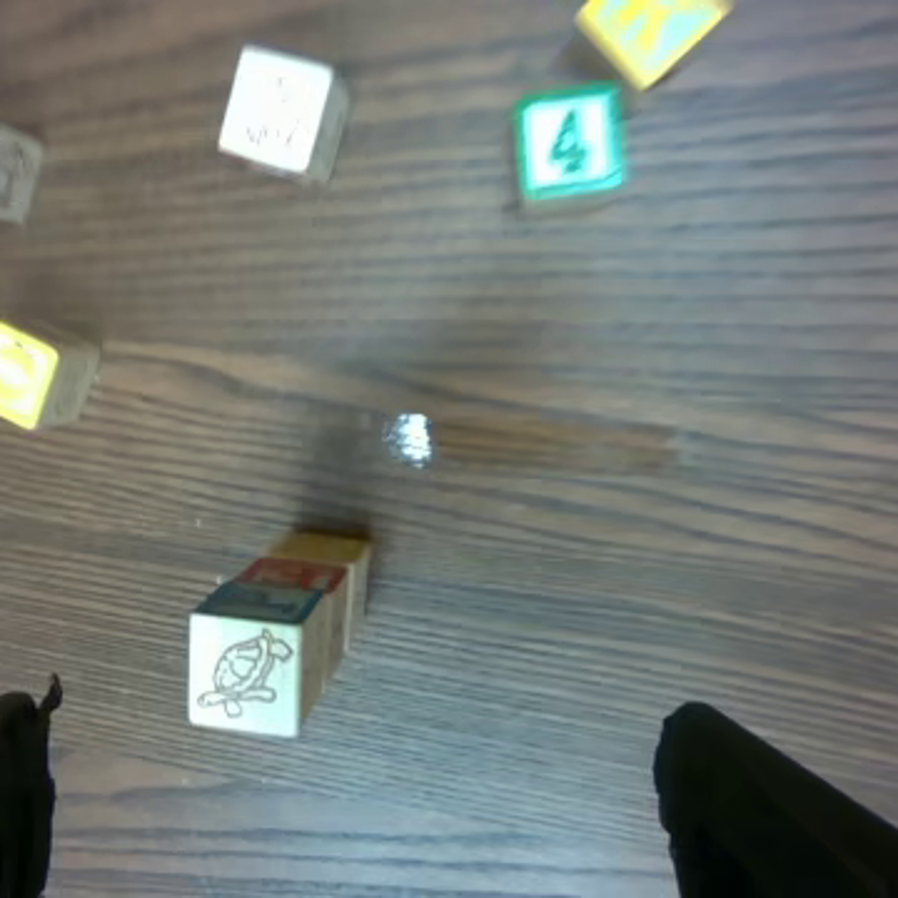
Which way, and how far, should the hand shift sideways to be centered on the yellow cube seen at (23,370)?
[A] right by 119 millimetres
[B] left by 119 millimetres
B
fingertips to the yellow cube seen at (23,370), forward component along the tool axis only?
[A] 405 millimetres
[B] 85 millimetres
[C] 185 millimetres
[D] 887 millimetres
C
